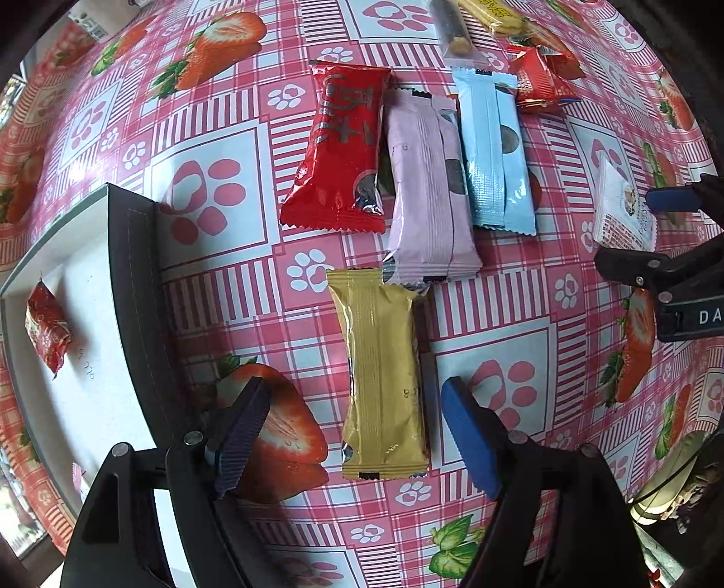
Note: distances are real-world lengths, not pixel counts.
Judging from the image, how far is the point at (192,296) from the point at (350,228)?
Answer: 3.1 inches
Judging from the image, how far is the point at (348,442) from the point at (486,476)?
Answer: 2.6 inches
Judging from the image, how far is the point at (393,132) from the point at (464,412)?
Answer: 4.5 inches
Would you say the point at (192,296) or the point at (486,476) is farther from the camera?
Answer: the point at (192,296)
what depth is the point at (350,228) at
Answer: 4.2 inches
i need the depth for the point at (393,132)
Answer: 4.0 inches
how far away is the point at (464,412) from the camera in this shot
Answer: 3.5 inches
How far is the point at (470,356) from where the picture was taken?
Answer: 4.7 inches
